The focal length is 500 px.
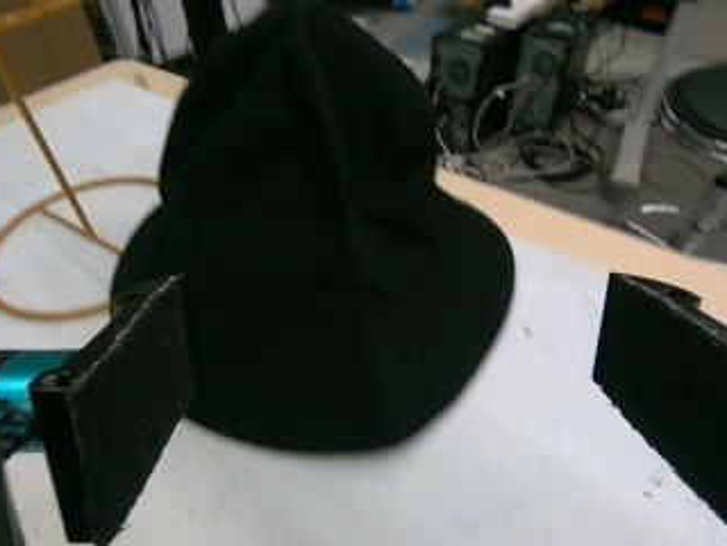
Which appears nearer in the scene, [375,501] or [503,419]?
[375,501]

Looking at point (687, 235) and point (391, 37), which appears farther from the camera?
point (391, 37)

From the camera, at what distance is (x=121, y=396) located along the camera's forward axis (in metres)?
0.07

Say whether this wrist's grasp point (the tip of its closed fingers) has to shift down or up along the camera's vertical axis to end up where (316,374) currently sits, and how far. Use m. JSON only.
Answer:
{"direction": "down", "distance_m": 0.045}

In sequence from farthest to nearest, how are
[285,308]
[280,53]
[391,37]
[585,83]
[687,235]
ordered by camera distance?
1. [391,37]
2. [585,83]
3. [687,235]
4. [285,308]
5. [280,53]

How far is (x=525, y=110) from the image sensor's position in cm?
160.3

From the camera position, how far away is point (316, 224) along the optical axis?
23.6 cm

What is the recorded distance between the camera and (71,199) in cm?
34.2

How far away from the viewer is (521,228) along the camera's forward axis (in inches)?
15.29

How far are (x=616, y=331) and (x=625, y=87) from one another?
80.58 inches

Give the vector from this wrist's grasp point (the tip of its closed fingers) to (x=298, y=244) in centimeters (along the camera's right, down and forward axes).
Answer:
(-3.6, -2.0, 12.6)

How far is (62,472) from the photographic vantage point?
0.06 m

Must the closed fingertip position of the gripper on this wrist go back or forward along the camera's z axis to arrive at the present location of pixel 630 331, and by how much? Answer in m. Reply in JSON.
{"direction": "back", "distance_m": 0.022}

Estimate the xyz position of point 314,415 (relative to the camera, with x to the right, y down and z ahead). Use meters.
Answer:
(-0.025, 0.071, 0.248)

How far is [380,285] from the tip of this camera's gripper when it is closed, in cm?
13.1

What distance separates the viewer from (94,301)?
32.8 centimetres

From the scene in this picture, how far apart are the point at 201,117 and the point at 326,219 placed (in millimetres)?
82

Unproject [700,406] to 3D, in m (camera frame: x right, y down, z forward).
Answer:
(0.051, 0.020, 0.076)

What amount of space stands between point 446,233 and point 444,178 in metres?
0.14

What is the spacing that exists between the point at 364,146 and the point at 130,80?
516mm

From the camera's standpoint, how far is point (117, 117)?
0.52 metres

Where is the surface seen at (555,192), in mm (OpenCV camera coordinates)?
(565, -238, 1478)

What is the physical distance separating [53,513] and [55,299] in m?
0.15

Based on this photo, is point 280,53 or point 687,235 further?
point 687,235

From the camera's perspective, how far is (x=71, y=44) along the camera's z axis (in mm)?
1614

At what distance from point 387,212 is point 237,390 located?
0.12 m

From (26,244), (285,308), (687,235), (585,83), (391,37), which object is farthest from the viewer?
(391,37)
